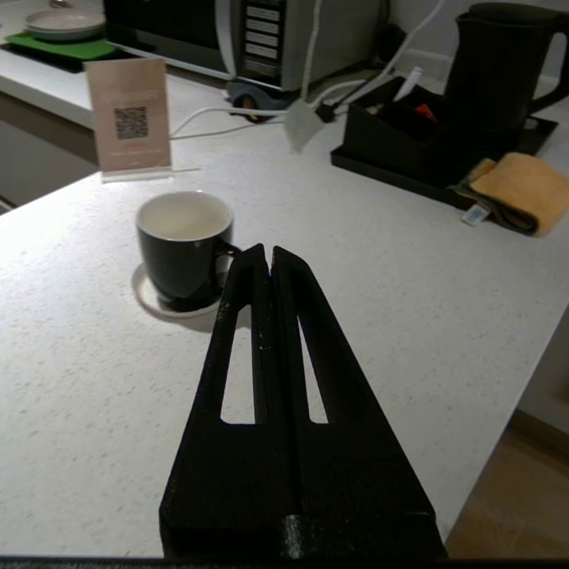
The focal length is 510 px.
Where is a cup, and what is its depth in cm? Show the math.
Position in the image: (182, 220)
Edges: (179, 192), (200, 308)
Span in pixels = sqrt((200 - 179)^2 + (308 - 192)^2) = 118 px
Physical span ≈ 11.7 cm
Depth = focal length * physical span / span in pixels = 510 * 11.7 / 118 = 50.6 cm
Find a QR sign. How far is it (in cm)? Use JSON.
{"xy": [130, 117], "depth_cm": 67.5}
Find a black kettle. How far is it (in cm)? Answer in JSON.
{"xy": [506, 30], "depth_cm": 69.9}
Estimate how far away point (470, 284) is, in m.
0.555
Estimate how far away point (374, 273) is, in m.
0.571
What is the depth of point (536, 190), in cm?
65.4
